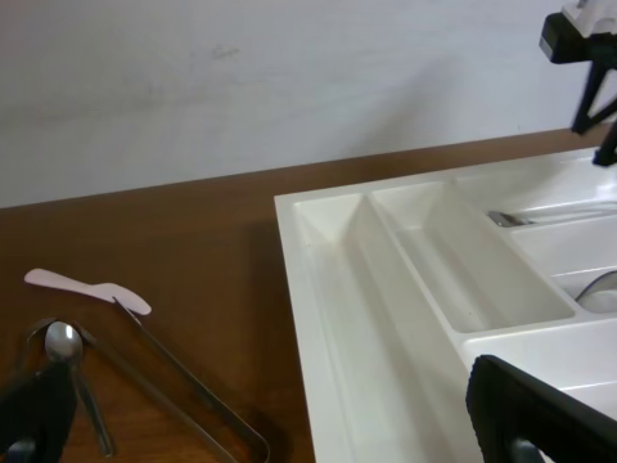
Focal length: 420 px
the spot at pixel 438,387 camera depth = 27.4 cm
the spot at pixel 480,193–the spot at pixel 444,154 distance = 17.9 cm
the spot at pixel 442,268 camera depth = 39.3 cm
Distance (the spot at pixel 343,377, the spot at pixel 14,143) = 56.4 cm
more distant of the spot at pixel 203,373 / the spot at pixel 444,154 = the spot at pixel 444,154
